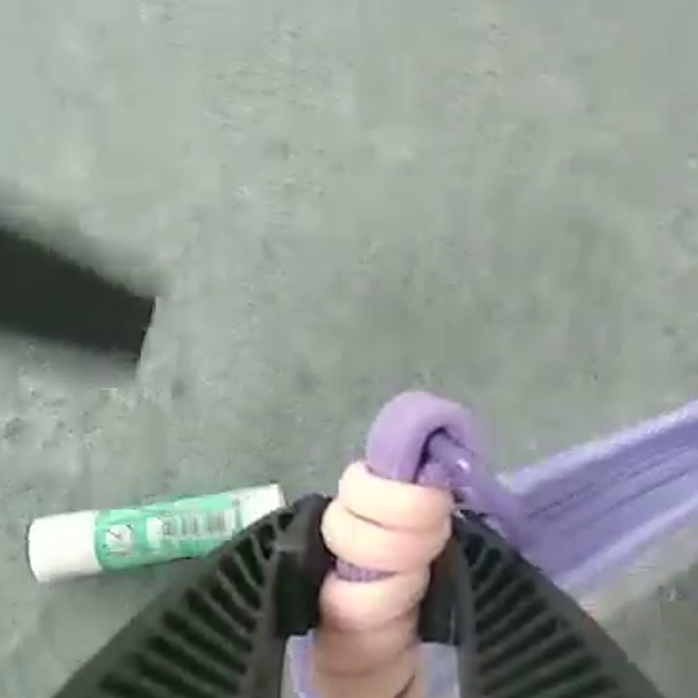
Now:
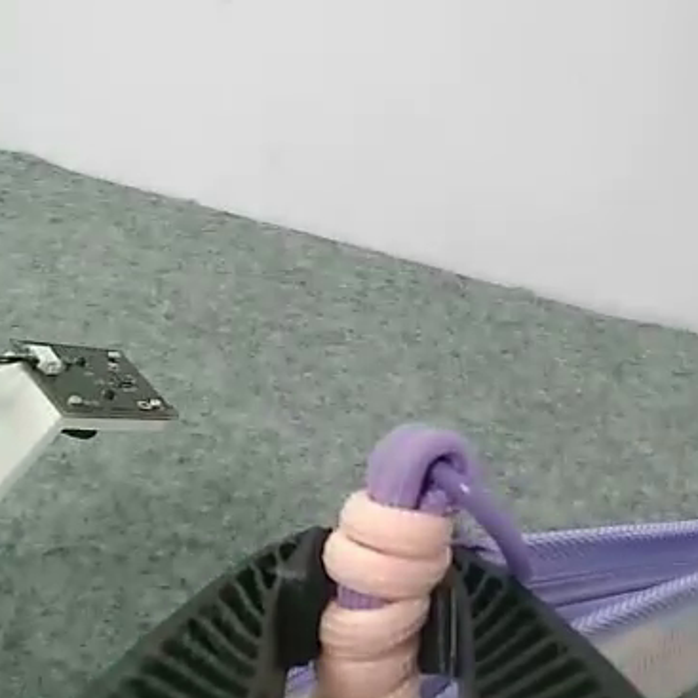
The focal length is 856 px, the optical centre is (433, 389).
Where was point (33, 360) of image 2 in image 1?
moved
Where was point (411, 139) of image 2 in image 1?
out of view
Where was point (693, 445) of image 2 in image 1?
out of view
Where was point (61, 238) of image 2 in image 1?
out of view
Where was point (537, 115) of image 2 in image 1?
out of view
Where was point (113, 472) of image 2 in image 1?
[259, 230]
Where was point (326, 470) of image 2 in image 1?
[476, 216]
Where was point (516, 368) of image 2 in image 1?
[685, 85]
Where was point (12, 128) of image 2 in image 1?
out of view
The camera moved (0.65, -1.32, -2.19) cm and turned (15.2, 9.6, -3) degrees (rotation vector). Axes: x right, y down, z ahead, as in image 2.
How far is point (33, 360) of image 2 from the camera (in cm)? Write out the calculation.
Match in image 1: it moved, so can't triangulate
Depth by eye ≈ 24.8 cm
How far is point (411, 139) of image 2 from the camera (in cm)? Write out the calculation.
Match in image 1: out of view, so can't triangulate
Depth by eye ≈ 47.7 cm
